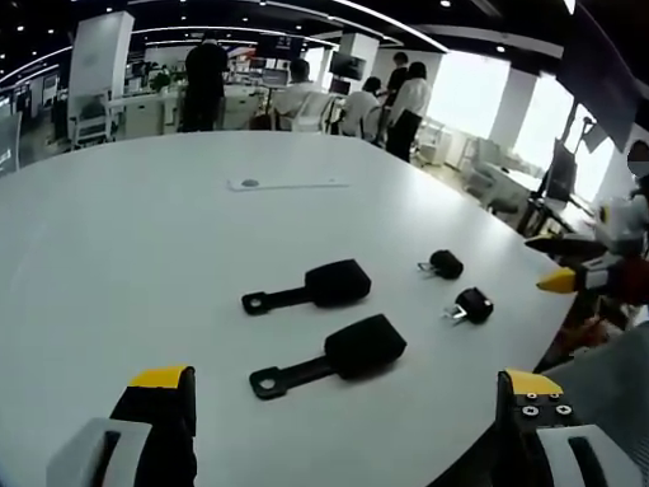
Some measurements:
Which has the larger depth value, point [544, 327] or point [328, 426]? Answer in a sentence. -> Seen from the camera, of point [544, 327] and point [328, 426] the further one is point [544, 327].
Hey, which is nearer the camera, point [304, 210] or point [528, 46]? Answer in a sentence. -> Comparing point [304, 210] and point [528, 46], the smaller distance from the camera belongs to point [304, 210].
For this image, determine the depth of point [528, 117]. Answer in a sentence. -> The z-distance from the camera to point [528, 117] is 320.9 cm.
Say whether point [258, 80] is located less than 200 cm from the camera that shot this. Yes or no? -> no
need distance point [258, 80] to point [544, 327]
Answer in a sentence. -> In the real scene, point [258, 80] and point [544, 327] are separated by 363.8 cm, point to point.
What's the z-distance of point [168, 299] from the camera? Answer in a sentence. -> By my estimate, point [168, 299] is 27.2 cm from the camera.
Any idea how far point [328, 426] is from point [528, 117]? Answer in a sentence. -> Taking depth into account, point [328, 426] and point [528, 117] are 511.8 cm apart.
